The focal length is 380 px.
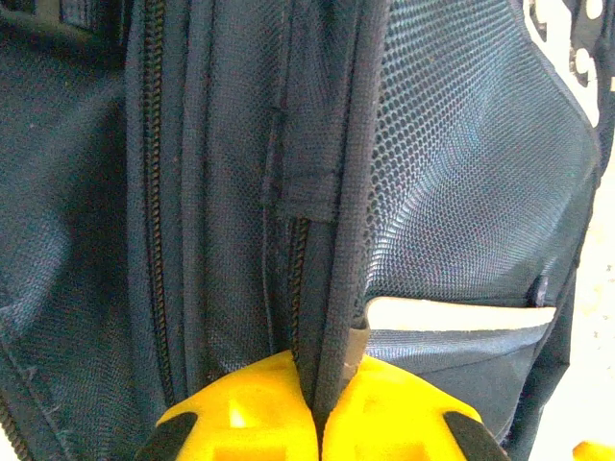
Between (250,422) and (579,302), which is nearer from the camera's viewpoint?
(250,422)

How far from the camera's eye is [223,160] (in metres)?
0.089

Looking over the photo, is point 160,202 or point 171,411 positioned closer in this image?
point 171,411

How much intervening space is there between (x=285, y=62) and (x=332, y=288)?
4.9cm

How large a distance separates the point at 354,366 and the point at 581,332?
596 mm

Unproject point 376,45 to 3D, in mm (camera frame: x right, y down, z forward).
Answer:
(11, -33, 66)

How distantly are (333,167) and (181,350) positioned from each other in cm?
6.8

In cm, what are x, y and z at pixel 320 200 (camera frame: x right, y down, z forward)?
(0.2, -0.6, 7.2)

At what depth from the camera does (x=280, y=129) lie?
85 millimetres

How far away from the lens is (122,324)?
0.386 ft

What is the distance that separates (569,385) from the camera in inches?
20.39

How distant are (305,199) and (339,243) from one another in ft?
0.038

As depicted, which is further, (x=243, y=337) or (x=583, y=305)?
(x=583, y=305)

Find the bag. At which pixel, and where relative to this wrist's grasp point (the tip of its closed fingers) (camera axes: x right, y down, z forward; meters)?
(221, 192), offset (-0.023, -0.044, -0.002)

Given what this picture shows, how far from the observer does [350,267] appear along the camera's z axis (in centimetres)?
7.0

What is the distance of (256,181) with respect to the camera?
0.297 ft

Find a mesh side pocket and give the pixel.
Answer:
(471, 173)

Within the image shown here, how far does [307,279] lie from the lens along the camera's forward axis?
0.075 m

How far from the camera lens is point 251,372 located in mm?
77
